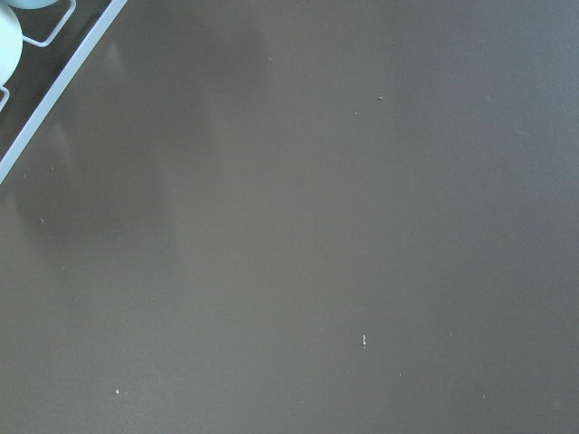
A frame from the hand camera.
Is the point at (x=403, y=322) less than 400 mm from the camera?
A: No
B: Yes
B: Yes
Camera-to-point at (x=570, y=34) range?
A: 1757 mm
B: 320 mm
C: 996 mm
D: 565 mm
B: 320 mm
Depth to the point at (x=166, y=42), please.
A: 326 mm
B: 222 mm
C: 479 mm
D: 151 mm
A: 326 mm
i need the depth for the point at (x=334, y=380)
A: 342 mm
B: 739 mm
A: 342 mm
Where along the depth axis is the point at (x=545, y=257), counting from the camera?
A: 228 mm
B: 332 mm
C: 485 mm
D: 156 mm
B: 332 mm
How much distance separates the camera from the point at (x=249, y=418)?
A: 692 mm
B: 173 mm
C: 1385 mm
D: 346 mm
D: 346 mm
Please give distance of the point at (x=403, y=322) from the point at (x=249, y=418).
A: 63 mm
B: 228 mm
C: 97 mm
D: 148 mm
D: 148 mm
